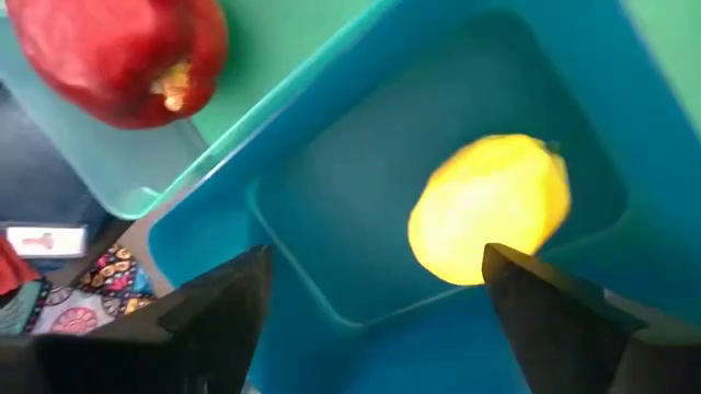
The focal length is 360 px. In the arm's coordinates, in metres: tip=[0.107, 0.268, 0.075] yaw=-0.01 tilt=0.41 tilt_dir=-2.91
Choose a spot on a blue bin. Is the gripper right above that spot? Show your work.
Blue bin: at (328, 208)
Spot straight below the gripper: (434, 172)
Error right in the picture ≈ -0.056 m
Error up in the picture ≈ -0.030 m
Picture right, in the arm's axes = (cos(yaw), sin(yaw)) = (cos(-0.01), sin(-0.01)) = (1.000, -0.010)
Picture up, in the arm's axes = (-sin(yaw), cos(yaw)) = (0.010, 1.000)
Move = error right · picture right + error up · picture up = -0.056 · (1.000, -0.010) + (-0.030) · (0.010, 1.000) = (-0.056, -0.029) m
New position = tip + move = (0.107, 0.268) + (-0.056, -0.029) = (0.051, 0.239) m
Length of the move = √((-0.056)² + (-0.029)²) = 0.063 m
Lined up (within 0.02 m)? 0.063 ≥ 0.02, so no
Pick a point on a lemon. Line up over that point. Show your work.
Lemon: at (490, 208)
Spot straight below the gripper: (434, 172)
Error right in the picture ≈ 0.028 m
Error up in the picture ≈ 0.006 m (as if seen from straight overhead; perspective puts the point's pixel below the landing spot)
Picture right, in the arm's axes = (cos(yaw), sin(yaw)) = (cos(-0.01), sin(-0.01)) = (1.000, -0.010)
Picture up, in the arm's axes = (-sin(yaw), cos(yaw)) = (0.010, 1.000)
Move = error right · picture right + error up · picture up = 0.028 · (1.000, -0.010) + 0.006 · (0.010, 1.000) = (0.028, 0.006) m
New position = tip + move = (0.107, 0.268) + (0.028, 0.006) = (0.135, 0.274) m
Length of the move = √(0.028² + 0.006²) = 0.029 m
Lined up before moving (within 0.02 m)? 0.029 ≥ 0.02, so no
